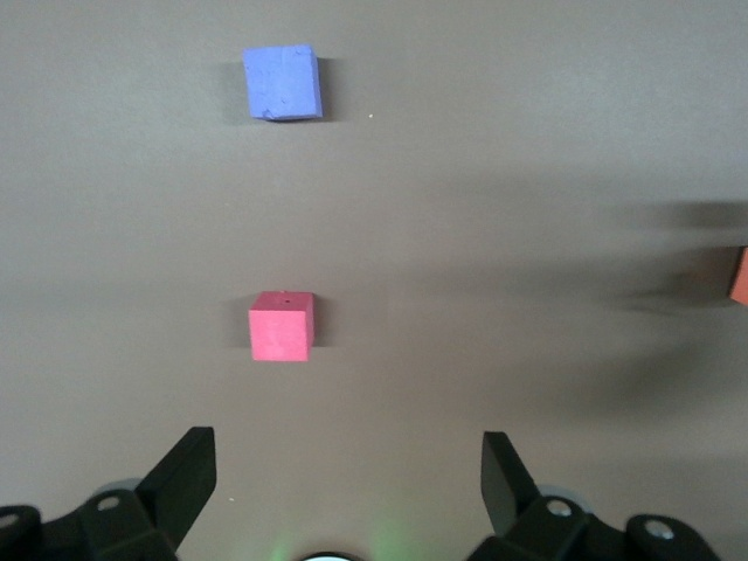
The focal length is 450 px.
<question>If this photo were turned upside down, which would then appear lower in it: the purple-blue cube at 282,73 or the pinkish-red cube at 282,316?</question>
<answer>The purple-blue cube</answer>
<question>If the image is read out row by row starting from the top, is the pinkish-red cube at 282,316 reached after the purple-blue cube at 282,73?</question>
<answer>Yes</answer>
